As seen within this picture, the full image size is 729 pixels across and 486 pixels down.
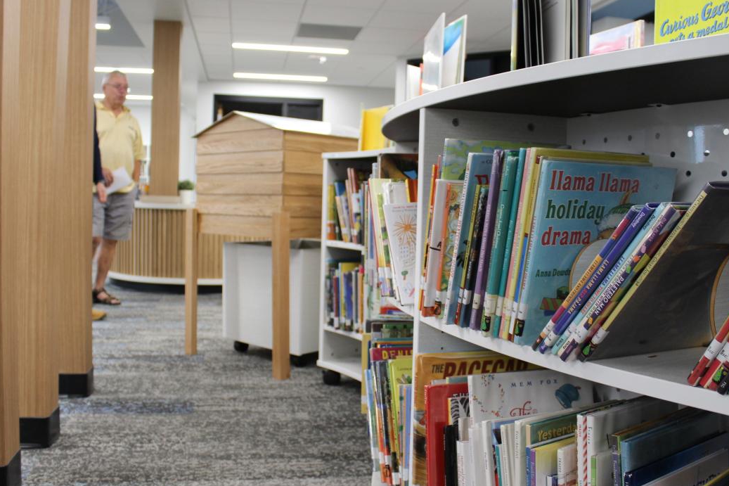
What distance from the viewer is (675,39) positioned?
808 millimetres

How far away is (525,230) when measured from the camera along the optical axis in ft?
2.88

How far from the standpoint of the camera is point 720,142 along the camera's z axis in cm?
100

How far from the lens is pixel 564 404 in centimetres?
111

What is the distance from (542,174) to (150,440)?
1.76 metres

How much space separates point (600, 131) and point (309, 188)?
186 cm

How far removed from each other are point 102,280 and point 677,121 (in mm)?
4476

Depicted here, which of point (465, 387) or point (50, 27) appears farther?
point (50, 27)

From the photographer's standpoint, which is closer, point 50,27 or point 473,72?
point 50,27

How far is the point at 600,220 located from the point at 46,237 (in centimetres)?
190

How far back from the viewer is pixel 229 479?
1.85 metres

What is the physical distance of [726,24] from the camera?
2.45 feet

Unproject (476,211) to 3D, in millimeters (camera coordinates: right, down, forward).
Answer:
(167, -47, 975)

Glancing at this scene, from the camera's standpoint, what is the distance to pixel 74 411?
244 cm

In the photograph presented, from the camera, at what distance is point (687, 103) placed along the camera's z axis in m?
1.05

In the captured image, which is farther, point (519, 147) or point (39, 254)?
point (39, 254)

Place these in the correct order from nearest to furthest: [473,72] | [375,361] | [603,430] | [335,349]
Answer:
[603,430]
[375,361]
[335,349]
[473,72]

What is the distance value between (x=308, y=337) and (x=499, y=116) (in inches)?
81.4

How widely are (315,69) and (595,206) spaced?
902 cm

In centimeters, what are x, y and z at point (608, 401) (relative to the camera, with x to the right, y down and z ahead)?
(37, 24, 99)

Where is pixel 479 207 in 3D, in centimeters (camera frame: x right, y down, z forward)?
(17, -5, 97)

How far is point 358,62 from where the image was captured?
29.4 ft

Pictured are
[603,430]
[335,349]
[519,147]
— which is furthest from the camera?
[335,349]
